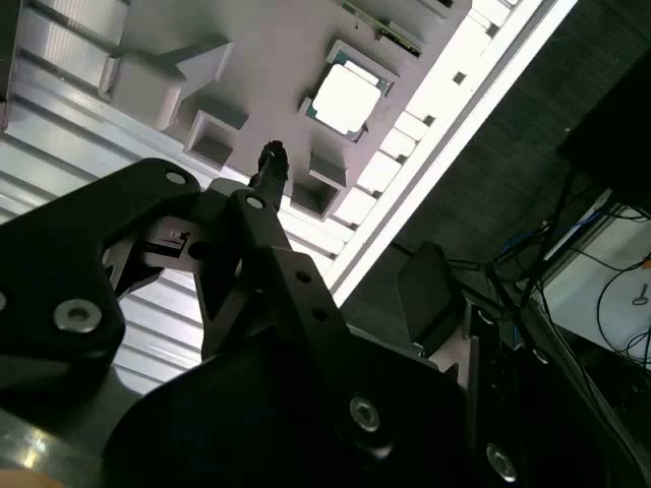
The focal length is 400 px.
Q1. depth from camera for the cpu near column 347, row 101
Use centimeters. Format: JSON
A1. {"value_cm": 21.1}

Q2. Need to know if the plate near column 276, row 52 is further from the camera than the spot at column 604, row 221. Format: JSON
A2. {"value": false}

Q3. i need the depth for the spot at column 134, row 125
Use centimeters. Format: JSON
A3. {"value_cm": 23.4}

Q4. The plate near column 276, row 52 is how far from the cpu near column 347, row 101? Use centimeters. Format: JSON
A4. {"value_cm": 4.5}

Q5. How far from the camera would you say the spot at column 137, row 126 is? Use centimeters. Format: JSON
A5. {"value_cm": 23.4}

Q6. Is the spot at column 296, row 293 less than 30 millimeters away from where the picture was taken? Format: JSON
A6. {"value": false}

